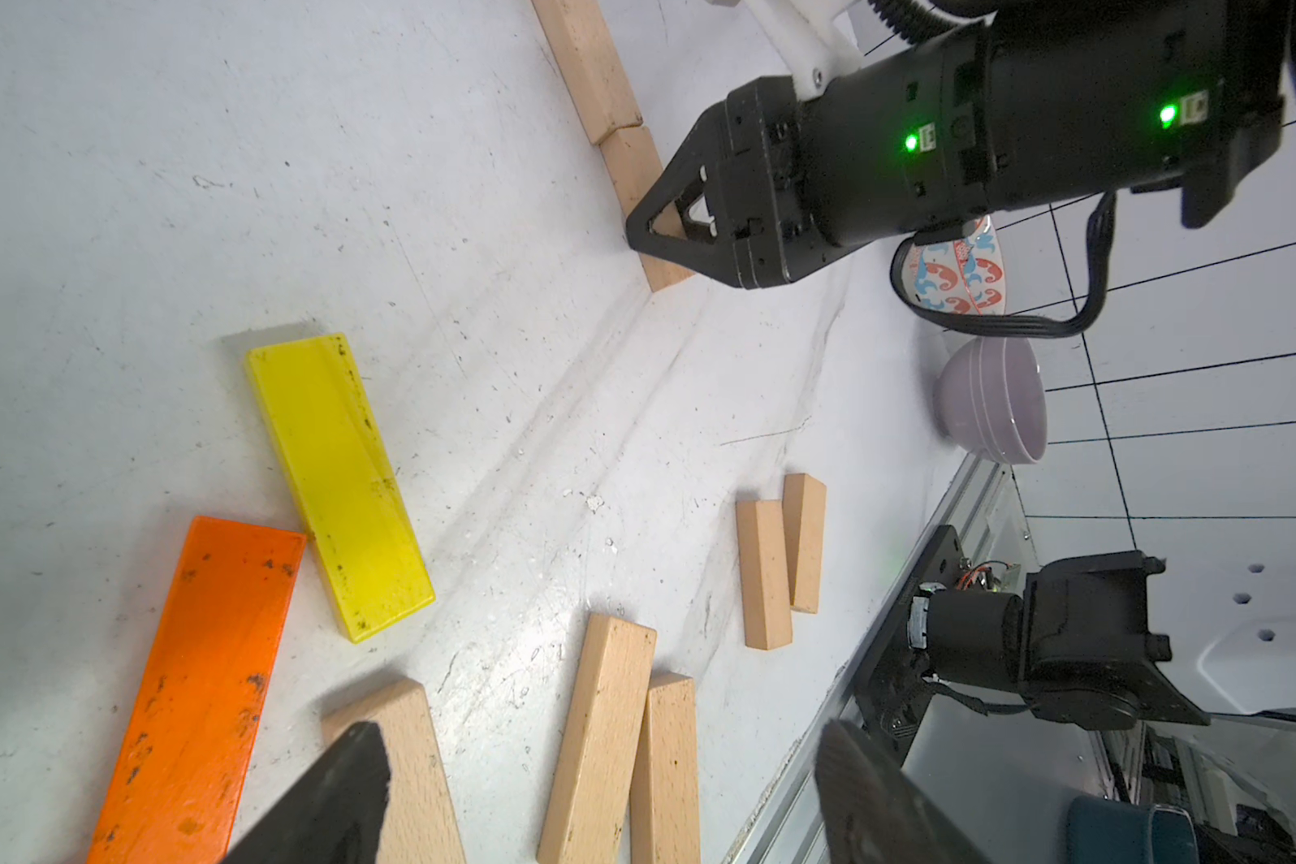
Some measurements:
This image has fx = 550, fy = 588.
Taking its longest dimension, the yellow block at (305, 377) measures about 8.8 cm.
